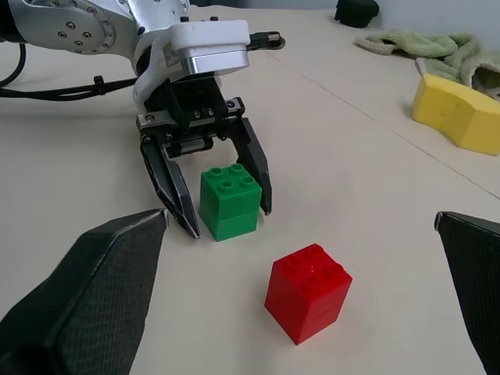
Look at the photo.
the red cube physical width: 5 cm
the red cube z-depth: 19 cm
